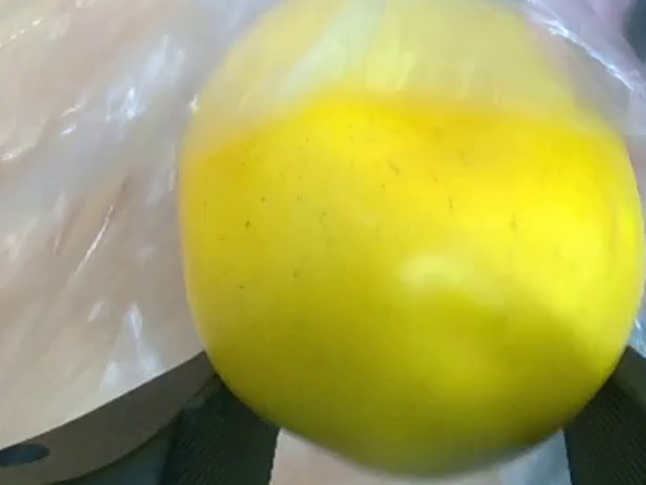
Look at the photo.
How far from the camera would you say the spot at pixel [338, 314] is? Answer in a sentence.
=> The spot at pixel [338, 314] is at a depth of 92 mm.
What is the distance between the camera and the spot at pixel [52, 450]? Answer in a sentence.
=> From the lens, the spot at pixel [52, 450] is about 82 mm away.
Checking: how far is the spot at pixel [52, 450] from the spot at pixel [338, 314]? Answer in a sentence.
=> The distance of the spot at pixel [52, 450] from the spot at pixel [338, 314] is about 35 mm.
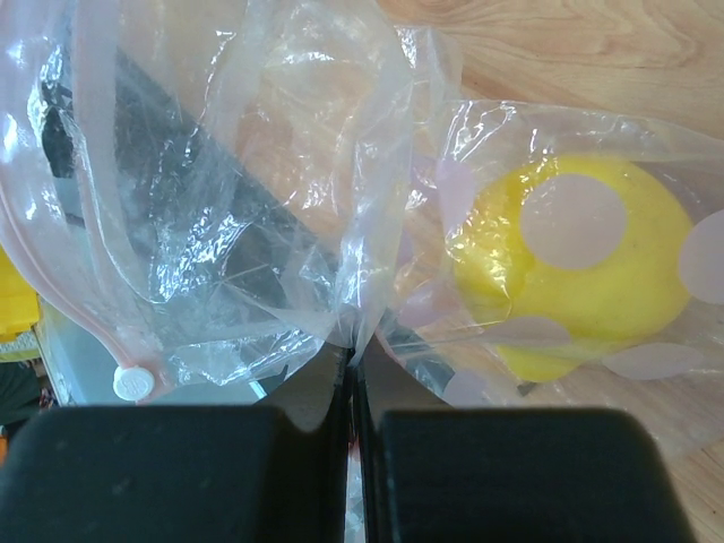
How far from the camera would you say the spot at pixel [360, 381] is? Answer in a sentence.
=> The spot at pixel [360, 381] is at a depth of 90 mm.
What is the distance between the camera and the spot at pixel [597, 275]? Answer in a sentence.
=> From the lens, the spot at pixel [597, 275] is about 158 mm away.
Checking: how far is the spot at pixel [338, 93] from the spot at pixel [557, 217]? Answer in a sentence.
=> The distance of the spot at pixel [338, 93] from the spot at pixel [557, 217] is about 147 mm.
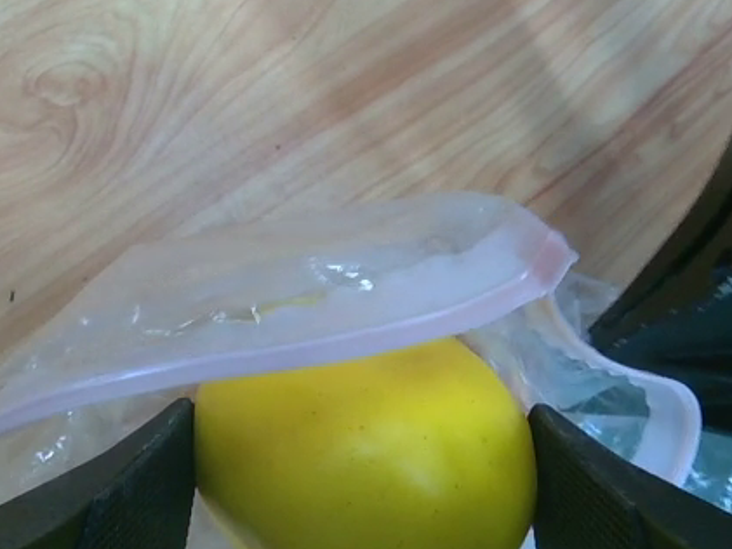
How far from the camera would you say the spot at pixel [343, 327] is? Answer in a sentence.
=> The spot at pixel [343, 327] is at a depth of 134 mm.
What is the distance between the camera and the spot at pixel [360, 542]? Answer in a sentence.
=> From the lens, the spot at pixel [360, 542] is about 110 mm away.
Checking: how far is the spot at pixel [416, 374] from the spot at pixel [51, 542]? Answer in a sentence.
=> The distance of the spot at pixel [416, 374] from the spot at pixel [51, 542] is about 68 mm.
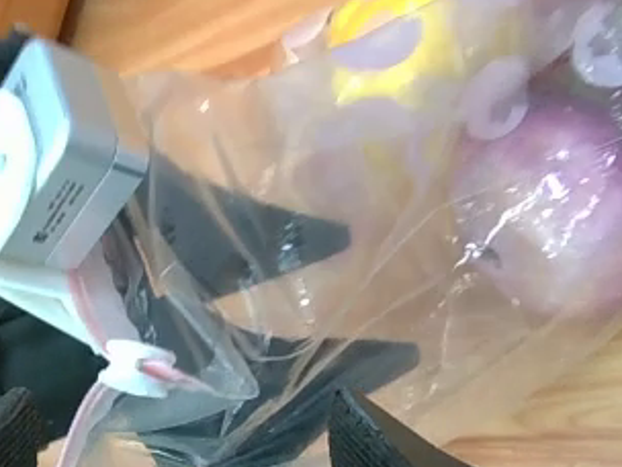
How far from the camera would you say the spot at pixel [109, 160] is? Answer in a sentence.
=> The spot at pixel [109, 160] is at a depth of 173 mm.
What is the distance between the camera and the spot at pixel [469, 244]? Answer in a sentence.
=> From the lens, the spot at pixel [469, 244] is about 249 mm away.
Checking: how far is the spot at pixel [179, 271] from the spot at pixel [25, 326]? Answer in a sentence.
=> The distance of the spot at pixel [179, 271] from the spot at pixel [25, 326] is about 63 mm.
